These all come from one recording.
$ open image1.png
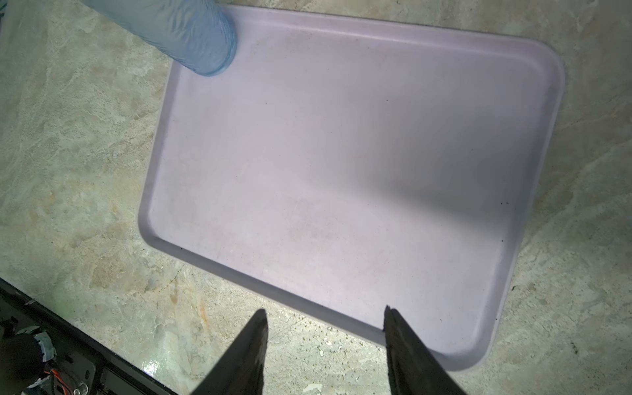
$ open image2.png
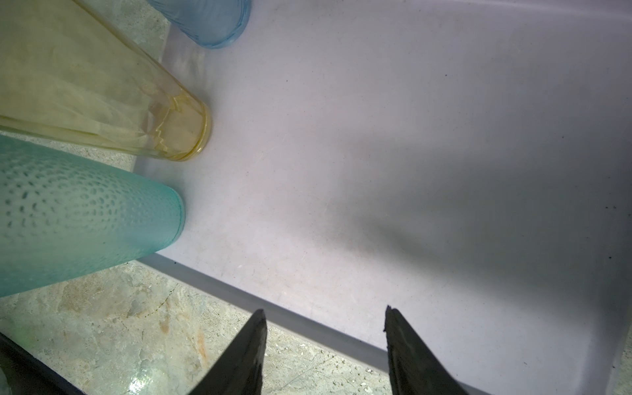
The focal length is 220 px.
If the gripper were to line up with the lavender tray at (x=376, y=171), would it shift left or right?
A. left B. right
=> B. right
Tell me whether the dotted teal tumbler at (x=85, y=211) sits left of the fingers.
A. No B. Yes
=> B. Yes
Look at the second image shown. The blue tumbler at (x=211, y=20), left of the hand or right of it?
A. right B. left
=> B. left
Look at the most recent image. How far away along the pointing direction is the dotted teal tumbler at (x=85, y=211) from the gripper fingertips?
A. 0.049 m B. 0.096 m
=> A. 0.049 m
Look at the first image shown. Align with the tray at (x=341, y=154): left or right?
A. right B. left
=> A. right
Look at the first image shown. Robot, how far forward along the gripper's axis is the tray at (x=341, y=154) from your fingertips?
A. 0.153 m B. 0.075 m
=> A. 0.153 m
